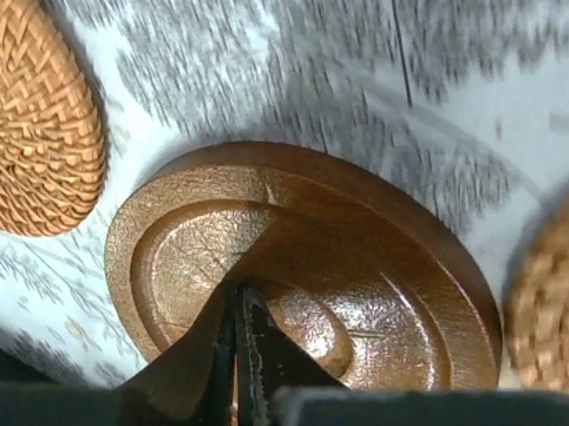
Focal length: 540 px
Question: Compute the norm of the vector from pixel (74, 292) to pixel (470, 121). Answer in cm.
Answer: ~14.9 cm

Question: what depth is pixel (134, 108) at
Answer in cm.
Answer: ~13.3 cm

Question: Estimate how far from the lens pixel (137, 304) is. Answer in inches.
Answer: ~6.3 in

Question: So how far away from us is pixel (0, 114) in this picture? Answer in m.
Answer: ~0.141 m

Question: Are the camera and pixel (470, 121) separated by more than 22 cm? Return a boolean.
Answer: false

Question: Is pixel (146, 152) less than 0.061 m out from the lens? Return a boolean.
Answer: false

